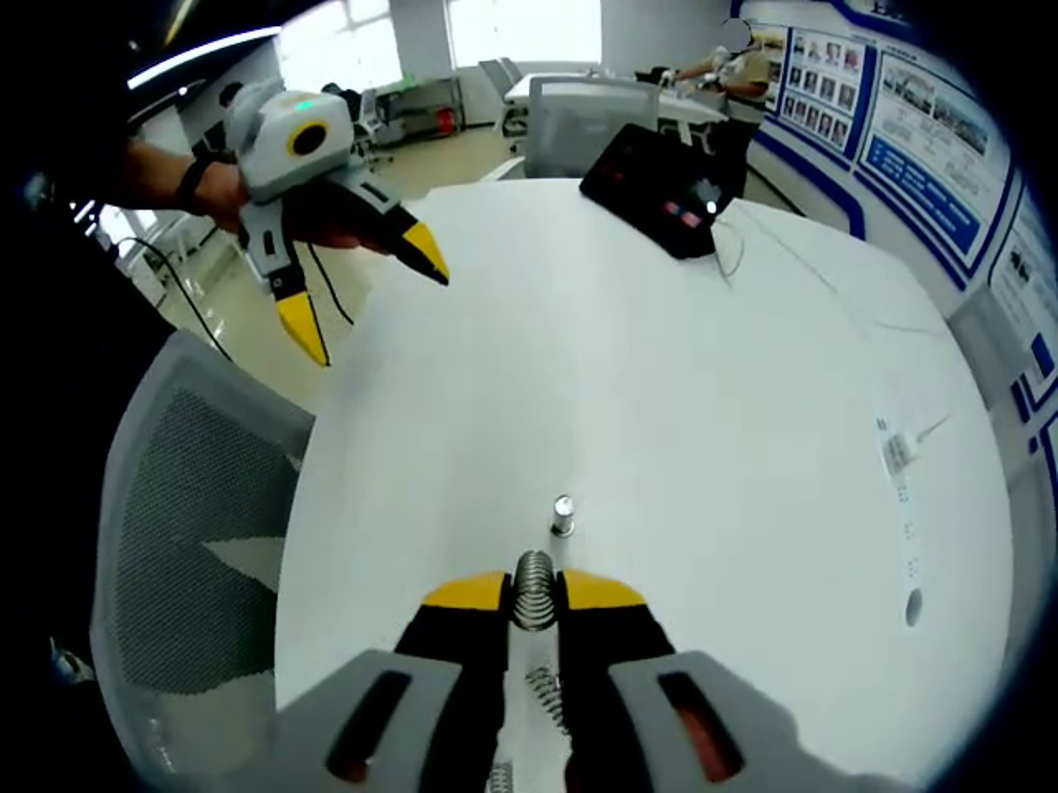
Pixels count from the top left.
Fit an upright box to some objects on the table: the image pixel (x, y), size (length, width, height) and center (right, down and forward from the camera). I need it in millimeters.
1. small metal cylinder: [564, 509], [13, 12, 57], [20, 73, 196] mm

